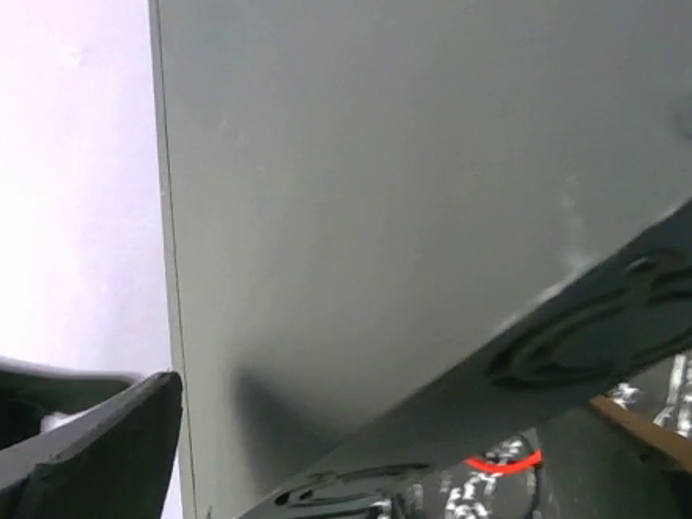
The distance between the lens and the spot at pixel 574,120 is 6.1 cm.
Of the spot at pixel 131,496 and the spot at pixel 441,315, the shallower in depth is the spot at pixel 441,315.
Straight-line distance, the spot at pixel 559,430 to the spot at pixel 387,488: 4.2 cm.
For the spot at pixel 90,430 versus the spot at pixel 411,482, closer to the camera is the spot at pixel 90,430.
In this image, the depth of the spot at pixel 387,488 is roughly 14.2 cm.
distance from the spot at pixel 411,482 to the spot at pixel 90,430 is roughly 7.3 cm
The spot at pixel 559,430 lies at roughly 12.9 cm from the camera.
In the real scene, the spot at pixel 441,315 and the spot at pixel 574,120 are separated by 2.9 cm, point to point.
